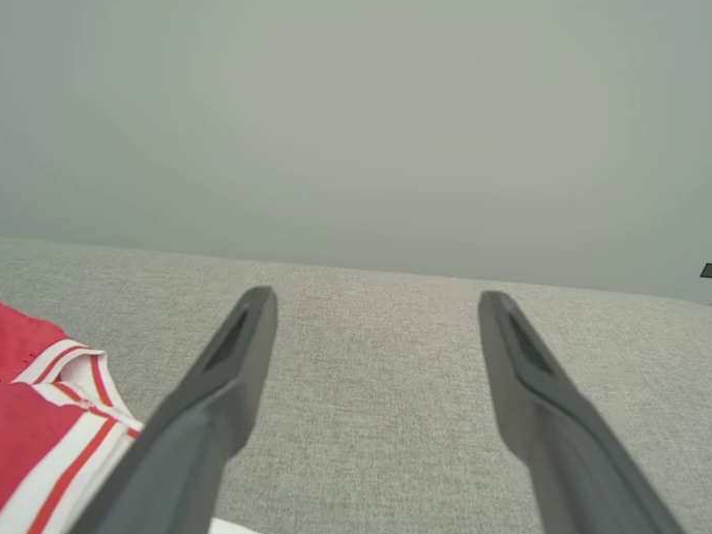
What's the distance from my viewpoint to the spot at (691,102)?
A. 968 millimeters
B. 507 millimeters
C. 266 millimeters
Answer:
B. 507 millimeters
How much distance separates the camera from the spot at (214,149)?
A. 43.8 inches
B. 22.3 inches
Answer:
B. 22.3 inches
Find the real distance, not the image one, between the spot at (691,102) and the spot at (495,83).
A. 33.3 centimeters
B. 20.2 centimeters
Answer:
B. 20.2 centimeters
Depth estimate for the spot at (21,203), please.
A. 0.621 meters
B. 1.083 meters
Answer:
A. 0.621 meters
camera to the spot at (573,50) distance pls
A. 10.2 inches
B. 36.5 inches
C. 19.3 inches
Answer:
C. 19.3 inches
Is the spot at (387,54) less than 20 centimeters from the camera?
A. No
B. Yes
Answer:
A. No
